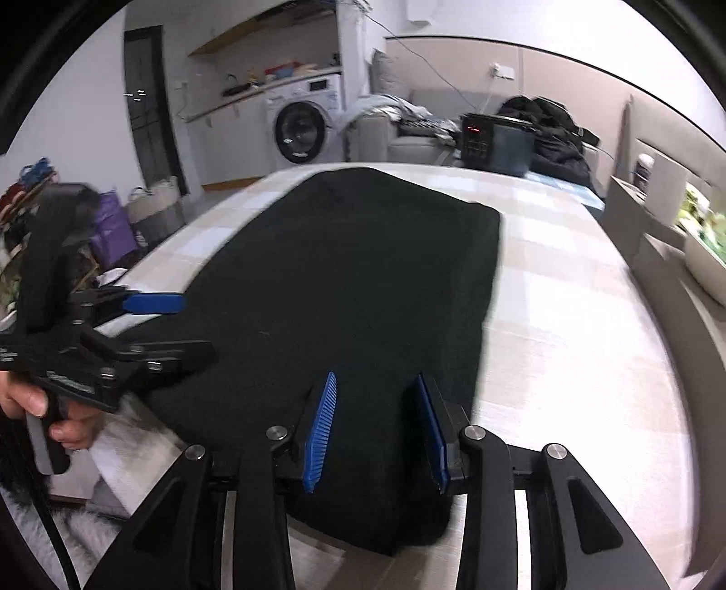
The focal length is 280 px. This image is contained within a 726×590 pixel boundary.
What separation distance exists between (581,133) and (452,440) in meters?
1.982

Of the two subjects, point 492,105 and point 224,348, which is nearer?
point 224,348

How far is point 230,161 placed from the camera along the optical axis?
2227 mm

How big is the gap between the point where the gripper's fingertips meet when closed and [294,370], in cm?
5.2

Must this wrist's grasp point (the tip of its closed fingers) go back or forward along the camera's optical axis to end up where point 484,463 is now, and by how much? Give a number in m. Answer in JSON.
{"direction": "back", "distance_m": 0.067}

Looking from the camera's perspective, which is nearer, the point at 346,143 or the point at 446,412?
the point at 446,412

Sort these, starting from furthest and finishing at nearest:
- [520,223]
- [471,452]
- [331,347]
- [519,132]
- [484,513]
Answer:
1. [519,132]
2. [520,223]
3. [331,347]
4. [471,452]
5. [484,513]

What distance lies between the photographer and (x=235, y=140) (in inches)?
80.84

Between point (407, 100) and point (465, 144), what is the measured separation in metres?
1.443

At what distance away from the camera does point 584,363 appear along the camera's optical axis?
0.156 metres

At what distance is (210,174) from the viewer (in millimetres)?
2378

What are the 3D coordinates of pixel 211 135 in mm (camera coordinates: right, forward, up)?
(-1639, 2040, 1793)

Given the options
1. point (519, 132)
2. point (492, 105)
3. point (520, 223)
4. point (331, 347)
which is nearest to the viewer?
point (331, 347)

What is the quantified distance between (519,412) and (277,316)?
169mm

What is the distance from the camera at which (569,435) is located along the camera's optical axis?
0.395 ft

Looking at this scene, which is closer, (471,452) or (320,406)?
(471,452)

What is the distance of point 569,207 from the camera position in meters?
0.371

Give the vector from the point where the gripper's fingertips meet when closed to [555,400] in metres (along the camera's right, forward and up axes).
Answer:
(0.111, 0.010, -0.017)

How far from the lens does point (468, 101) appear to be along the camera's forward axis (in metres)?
1.598

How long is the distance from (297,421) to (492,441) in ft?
0.205

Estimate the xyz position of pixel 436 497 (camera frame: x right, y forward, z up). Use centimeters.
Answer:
(2.7, 9.9, -8.0)

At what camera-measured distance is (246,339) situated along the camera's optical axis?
17.6 centimetres

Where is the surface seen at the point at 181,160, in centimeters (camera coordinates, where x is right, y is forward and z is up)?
(-205.7, 212.2, 163.7)

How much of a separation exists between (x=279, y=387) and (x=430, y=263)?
14.0 cm

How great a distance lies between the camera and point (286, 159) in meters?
2.001

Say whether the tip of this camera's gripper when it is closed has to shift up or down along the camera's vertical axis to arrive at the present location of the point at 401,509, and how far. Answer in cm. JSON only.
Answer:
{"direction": "down", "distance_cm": 4.8}
